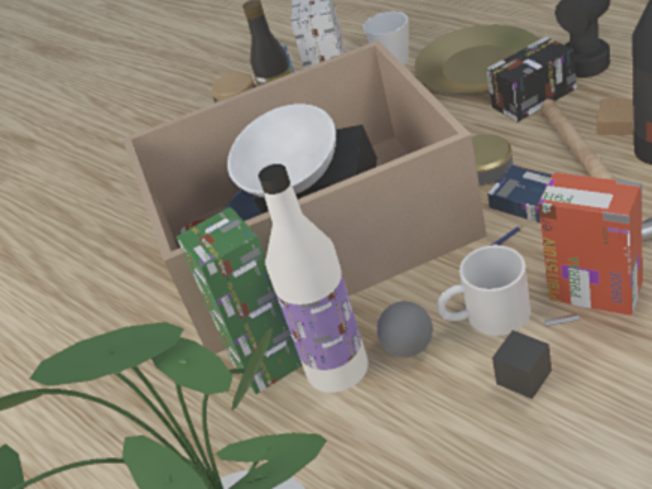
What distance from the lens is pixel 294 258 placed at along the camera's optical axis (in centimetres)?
94.3

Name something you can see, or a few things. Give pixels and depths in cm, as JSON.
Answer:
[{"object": "block", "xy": [522, 363], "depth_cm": 97.8}, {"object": "ball", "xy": [405, 329], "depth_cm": 103.9}]

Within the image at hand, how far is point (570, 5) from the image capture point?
135.9cm

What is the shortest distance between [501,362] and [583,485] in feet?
0.504

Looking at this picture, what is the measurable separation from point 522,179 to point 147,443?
743 mm

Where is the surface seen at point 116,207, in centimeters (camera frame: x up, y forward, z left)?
(5.9, 145.7, 33.7)

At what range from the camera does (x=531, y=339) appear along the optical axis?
999mm

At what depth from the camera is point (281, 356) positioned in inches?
42.65

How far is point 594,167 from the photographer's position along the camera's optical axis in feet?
4.022

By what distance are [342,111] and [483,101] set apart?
0.810 ft

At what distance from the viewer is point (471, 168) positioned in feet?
3.708

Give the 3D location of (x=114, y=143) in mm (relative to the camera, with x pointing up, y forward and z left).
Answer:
(180, 1608, 375)

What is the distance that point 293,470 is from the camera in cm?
73.2

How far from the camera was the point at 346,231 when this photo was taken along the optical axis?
1120 mm
